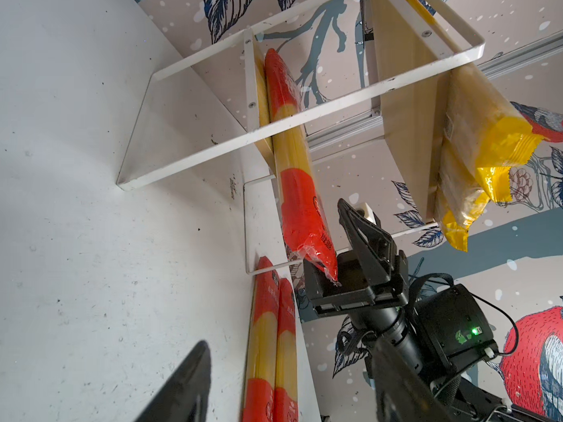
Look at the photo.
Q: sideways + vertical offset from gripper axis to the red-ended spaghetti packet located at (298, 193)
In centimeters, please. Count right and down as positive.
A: (1.0, 2.4)
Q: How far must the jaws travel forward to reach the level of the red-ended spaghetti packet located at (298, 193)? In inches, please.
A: 6.5
